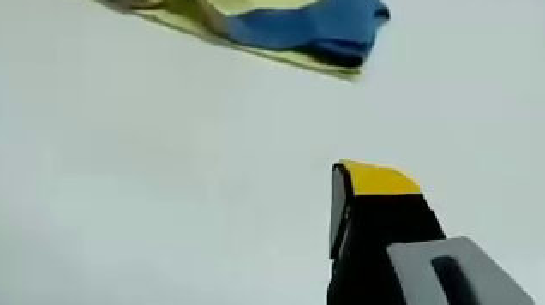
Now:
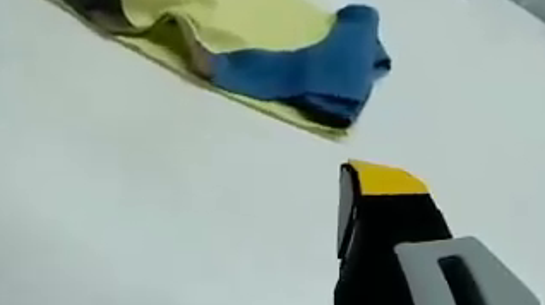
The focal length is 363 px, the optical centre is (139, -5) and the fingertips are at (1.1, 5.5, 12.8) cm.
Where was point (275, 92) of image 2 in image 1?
[289, 42]
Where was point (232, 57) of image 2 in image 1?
[244, 17]
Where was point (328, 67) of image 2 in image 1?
[332, 18]
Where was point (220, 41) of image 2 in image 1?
[232, 5]
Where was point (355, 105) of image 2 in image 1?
[364, 47]
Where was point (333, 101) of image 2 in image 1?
[343, 45]
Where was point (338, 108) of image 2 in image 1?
[349, 50]
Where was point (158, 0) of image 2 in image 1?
out of view
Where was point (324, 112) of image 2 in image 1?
[337, 54]
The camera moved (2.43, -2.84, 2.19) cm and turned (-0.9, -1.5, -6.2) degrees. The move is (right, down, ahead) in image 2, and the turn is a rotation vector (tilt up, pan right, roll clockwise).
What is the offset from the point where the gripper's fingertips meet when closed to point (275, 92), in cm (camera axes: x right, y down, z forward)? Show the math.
Same point in image 1: (289, 42)
Lens distortion: too large to triangulate
Estimated depth ≈ 29.1 cm
Right of the camera ≈ 11.8 cm
Down from the camera ≈ 8.4 cm
From the fingertips = (right, down, depth) − fingertips = (11.8, 8.4, 29.1) − (1.1, 5.5, 12.8) = (10.7, 2.9, 16.3) cm
Is that point where the fingertips would close? no
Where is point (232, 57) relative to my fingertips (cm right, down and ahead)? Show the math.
Same point in image 1: (244, 17)
Lens distortion: small
Without the rotation = (244, 17) rotated by (0.9, 1.5, 6.2) degrees = (252, 23)
Parallax in y = 23 − 57 = -34 px
Pixels from centre = 23 − (-5) = 28 px
Depth = (focal length × move down − pixels from centre × move ahead) ÷ parallax = (363 × (-2.84) − 28 × 2.19) ÷ (-34) = (-1030.92 − 61.32) ÷ (-34) = -1092.24 ÷ (-34) = 32.1 cm
Right of the camera ≈ 8.5 cm
Down from the camera ≈ 5.7 cm
From the fingertips = (right, down, depth) − fingertips = (8.5, 5.7, 32.1) − (1.1, 5.5, 12.8) = (7.4, 0.2, 19.3) cm
Is that point where the fingertips would close? no
